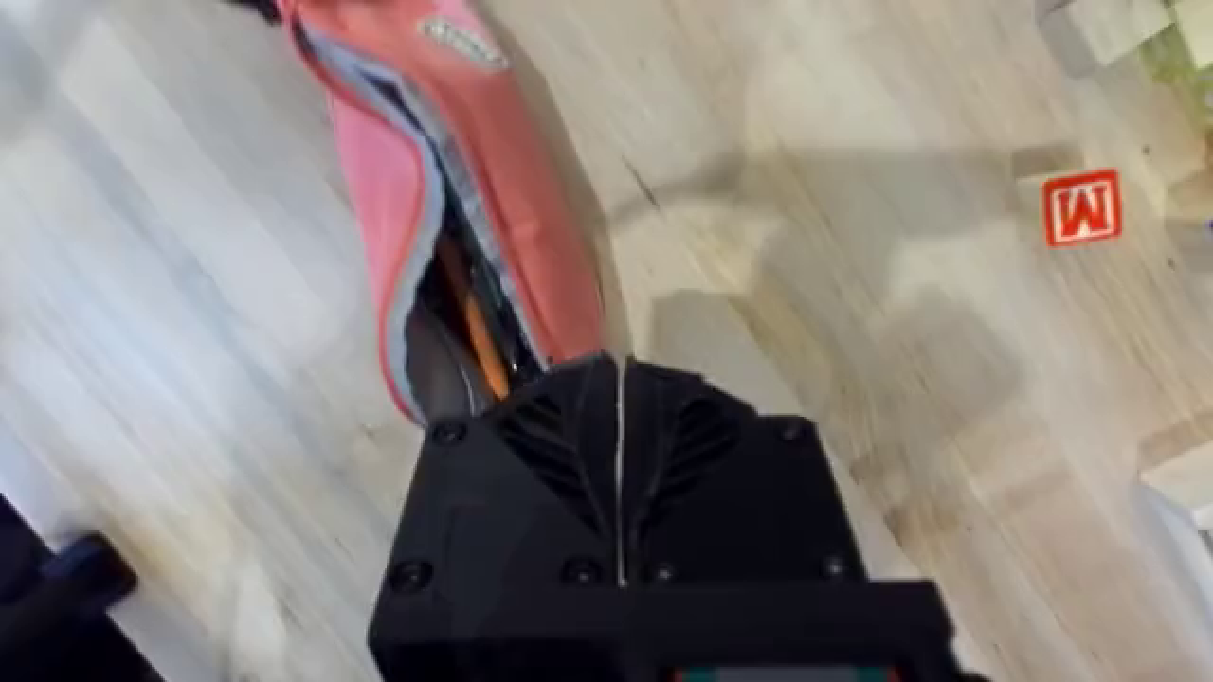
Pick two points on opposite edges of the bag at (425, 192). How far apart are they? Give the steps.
True size ≈ 8.5 cm
Edge pixels: (355, 213), (548, 157)
Size in the image = √((548 - 355)² + (213 - 157)²) = 201 px
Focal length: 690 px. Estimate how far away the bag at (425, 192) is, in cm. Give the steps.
Depth = focal length × true size / size in the image = 690 × 8.5 / 201 = 29.2 cm
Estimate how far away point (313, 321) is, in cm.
38.7
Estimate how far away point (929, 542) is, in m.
0.364
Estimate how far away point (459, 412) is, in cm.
33.9
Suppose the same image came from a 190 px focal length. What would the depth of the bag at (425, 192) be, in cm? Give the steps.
Depth = focal length × true size / size in the image = 190 × 8.5 / 201 = 8.0 cm
